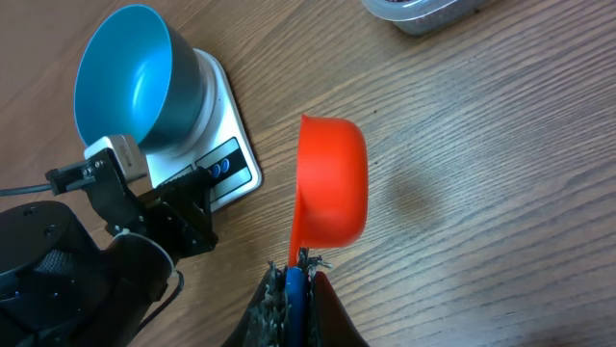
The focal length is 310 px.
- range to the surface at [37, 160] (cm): 60.2
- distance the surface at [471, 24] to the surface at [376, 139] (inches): 5.1
